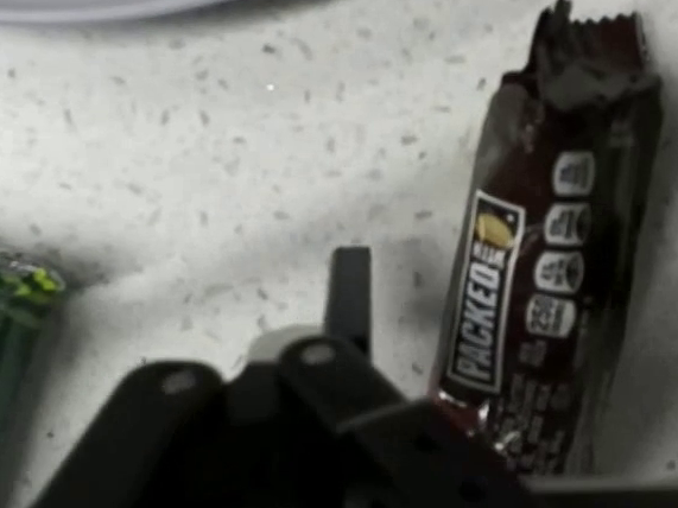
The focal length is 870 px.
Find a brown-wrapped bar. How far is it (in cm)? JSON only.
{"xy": [534, 319], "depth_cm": 14.7}
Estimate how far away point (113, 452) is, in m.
0.10
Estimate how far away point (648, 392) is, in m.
0.18
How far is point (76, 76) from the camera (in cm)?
17.2
